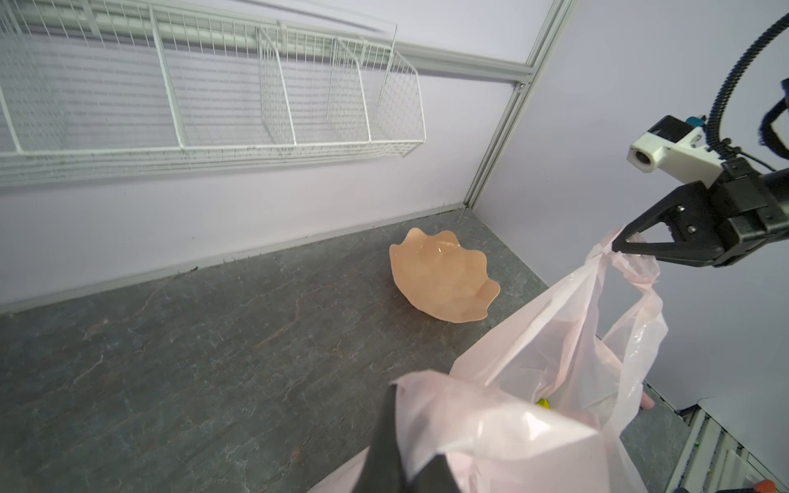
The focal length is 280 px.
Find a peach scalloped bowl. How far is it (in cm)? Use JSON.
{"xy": [439, 272], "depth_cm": 67.2}
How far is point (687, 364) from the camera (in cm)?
59.1
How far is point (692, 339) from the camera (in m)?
0.58
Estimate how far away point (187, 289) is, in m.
0.51
